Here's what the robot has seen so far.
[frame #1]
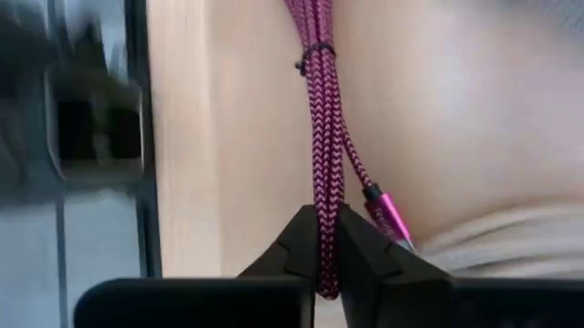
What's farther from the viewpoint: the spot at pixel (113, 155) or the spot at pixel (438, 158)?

the spot at pixel (113, 155)

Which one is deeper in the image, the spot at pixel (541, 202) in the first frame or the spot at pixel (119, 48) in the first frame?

the spot at pixel (119, 48) in the first frame

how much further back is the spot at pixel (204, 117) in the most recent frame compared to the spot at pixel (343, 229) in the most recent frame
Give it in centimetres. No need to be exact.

7 cm

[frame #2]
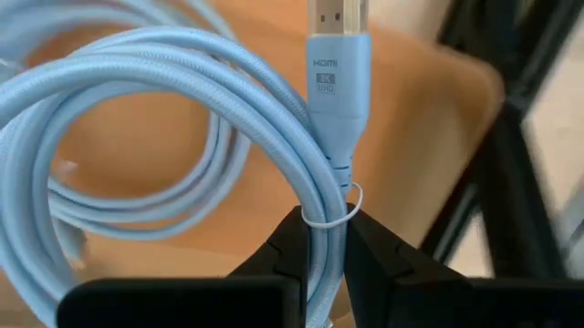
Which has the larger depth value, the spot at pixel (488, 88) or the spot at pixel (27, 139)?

the spot at pixel (488, 88)

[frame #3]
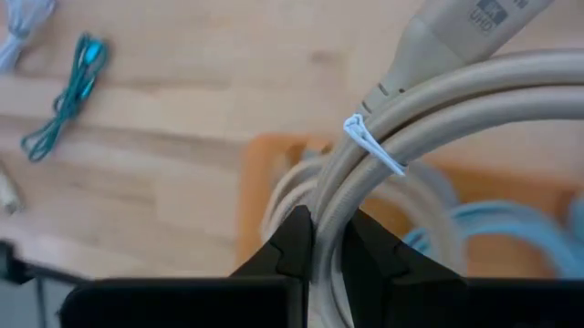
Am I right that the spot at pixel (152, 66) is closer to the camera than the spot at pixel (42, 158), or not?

yes

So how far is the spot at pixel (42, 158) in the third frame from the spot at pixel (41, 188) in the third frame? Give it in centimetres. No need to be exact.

4 cm

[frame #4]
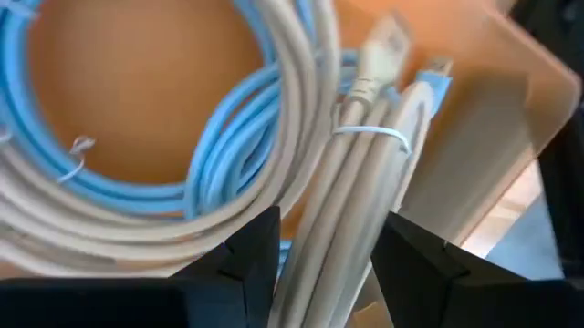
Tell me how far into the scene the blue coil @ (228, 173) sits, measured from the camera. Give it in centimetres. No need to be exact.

14 cm

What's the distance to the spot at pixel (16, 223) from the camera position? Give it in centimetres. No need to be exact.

11 cm

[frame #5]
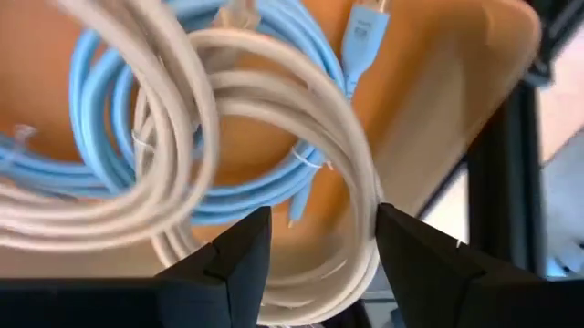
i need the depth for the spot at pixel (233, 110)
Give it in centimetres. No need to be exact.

12 cm

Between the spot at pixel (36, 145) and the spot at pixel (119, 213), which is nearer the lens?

the spot at pixel (119, 213)

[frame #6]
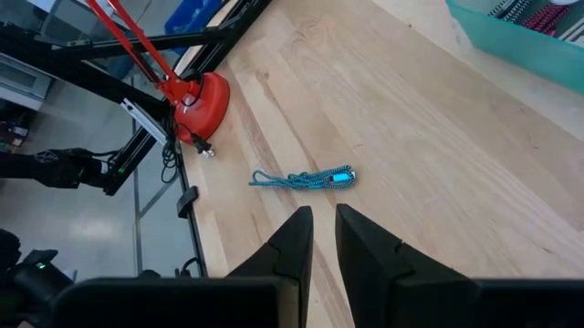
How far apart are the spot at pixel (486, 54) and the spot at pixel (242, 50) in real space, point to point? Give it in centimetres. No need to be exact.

43 cm

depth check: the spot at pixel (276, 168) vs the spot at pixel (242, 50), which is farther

the spot at pixel (242, 50)

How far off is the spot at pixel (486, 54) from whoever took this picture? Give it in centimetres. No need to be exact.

28 cm

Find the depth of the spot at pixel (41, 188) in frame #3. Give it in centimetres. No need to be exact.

35 cm

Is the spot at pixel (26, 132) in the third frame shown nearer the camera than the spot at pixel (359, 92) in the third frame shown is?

no

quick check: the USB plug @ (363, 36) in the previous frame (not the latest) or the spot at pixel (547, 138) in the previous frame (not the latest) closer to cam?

the USB plug @ (363, 36) in the previous frame (not the latest)

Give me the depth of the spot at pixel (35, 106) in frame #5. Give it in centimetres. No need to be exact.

15 cm

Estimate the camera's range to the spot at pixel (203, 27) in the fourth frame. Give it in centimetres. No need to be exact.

14 cm

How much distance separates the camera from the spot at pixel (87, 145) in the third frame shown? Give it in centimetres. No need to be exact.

32 cm

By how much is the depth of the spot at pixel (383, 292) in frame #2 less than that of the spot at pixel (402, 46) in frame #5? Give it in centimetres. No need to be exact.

10 cm

